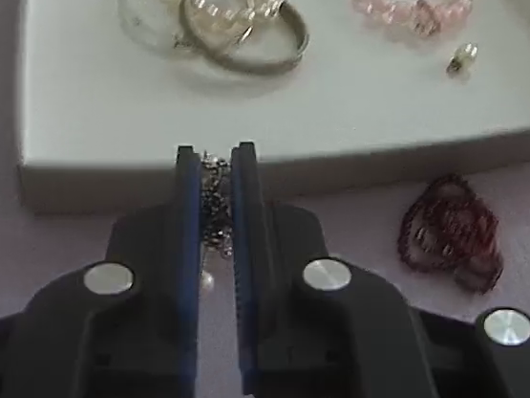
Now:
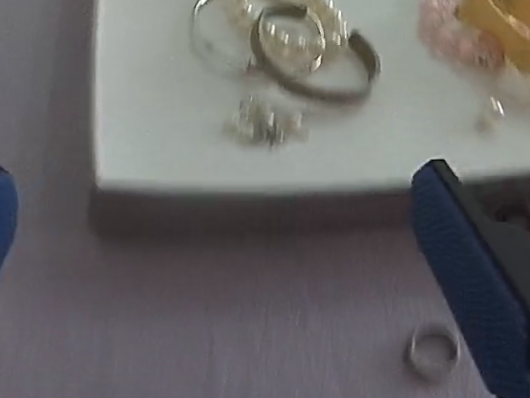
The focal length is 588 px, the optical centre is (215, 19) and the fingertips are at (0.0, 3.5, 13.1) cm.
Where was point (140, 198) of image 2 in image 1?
[64, 175]
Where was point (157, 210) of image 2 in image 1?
[81, 185]
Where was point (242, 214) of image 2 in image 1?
[164, 189]
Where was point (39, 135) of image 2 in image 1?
out of view
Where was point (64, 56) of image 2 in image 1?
out of view
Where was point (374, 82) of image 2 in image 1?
[304, 53]
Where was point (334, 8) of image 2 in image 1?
out of view
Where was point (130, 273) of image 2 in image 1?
[62, 245]
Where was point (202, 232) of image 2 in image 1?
[127, 207]
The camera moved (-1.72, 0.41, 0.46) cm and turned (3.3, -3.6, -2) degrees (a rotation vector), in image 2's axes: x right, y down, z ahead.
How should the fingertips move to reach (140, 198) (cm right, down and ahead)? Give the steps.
Match in image 1: (64, 175)
Lens distortion: too large to triangulate
Estimated depth ≈ 18.5 cm
Right of the camera ≈ -2.4 cm
Down from the camera ≈ 5.8 cm
From the fingertips = (right, down, depth) - fingertips = (-2.4, 5.8, 18.5) - (0.0, 3.5, 13.1) = (-2.4, 2.3, 5.4) cm
Between the fingers? no
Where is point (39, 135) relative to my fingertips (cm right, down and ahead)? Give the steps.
Match in image 1: out of view, so can't triangulate
Estimated depth ≈ 23.4 cm
Right of the camera ≈ -7.3 cm
Down from the camera ≈ 4.8 cm
From the fingertips = (right, down, depth) - fingertips = (-7.3, 4.8, 23.4) - (0.0, 3.5, 13.1) = (-7.3, 1.3, 10.3) cm
Between the fingers? no
